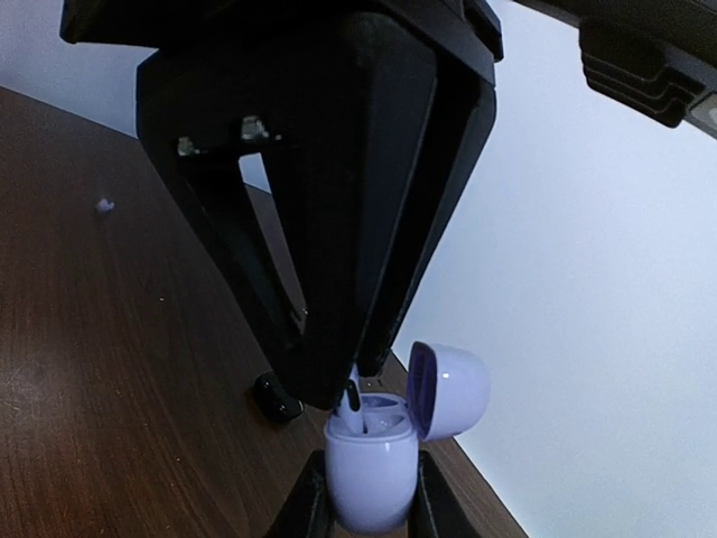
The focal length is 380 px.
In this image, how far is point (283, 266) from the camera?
1.941ft

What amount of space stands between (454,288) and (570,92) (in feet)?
1.424

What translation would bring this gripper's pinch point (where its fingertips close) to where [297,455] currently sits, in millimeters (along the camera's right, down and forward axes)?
(-65, 125, 234)

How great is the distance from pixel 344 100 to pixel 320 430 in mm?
390

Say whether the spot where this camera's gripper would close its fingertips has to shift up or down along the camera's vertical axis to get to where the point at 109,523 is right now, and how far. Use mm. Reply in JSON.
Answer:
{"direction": "down", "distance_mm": 104}

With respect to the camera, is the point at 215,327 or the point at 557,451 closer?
the point at 215,327

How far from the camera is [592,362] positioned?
19.99 inches

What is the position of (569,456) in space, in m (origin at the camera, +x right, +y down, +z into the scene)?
(0.327, 0.303, 0.491)

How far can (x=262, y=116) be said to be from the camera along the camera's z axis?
0.053 metres

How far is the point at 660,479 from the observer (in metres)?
0.403

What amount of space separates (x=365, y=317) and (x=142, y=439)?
0.251 metres

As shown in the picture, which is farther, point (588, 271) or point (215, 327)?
point (588, 271)

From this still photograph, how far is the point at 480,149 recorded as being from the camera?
0.086 meters

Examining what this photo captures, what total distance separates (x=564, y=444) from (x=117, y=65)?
3.082 ft

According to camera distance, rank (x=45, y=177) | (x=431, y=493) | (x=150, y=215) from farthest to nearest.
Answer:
(x=150, y=215), (x=45, y=177), (x=431, y=493)

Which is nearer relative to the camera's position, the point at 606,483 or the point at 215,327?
the point at 215,327

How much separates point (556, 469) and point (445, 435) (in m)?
0.591

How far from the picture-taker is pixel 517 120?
63.8 centimetres

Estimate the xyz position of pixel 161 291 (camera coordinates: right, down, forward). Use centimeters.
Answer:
(-21.0, 2.7, 35.7)

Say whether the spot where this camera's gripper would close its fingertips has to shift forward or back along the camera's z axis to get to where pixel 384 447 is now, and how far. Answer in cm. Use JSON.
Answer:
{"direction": "back", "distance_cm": 2.5}

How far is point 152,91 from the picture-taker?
0.065 meters

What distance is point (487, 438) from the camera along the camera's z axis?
0.566m

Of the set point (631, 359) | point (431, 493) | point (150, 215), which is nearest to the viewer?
point (431, 493)

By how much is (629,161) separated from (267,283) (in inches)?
26.18

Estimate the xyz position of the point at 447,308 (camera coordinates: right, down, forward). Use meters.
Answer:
(0.146, 0.074, 0.652)

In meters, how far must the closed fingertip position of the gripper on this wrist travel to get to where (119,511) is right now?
0.202

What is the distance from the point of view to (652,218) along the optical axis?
0.487 m
